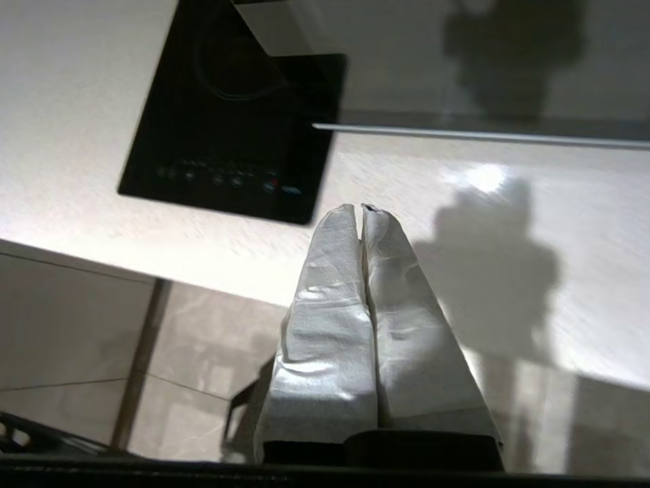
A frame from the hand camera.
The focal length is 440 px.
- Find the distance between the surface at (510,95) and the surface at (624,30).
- 4.0 inches
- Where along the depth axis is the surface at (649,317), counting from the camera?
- 15.5 inches
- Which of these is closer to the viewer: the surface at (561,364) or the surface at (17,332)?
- the surface at (561,364)
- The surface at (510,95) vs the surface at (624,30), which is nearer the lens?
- the surface at (624,30)
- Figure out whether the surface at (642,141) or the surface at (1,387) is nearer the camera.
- the surface at (642,141)
